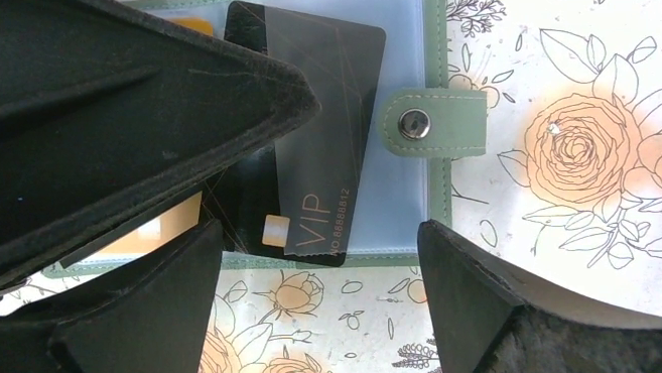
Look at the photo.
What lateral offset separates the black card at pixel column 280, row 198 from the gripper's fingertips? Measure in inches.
Left 0.5 in.
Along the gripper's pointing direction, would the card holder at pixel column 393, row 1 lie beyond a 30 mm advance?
Yes.
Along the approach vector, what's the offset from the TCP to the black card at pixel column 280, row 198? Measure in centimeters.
Approximately 1.1 cm.
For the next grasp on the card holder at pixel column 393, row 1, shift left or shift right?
Right.
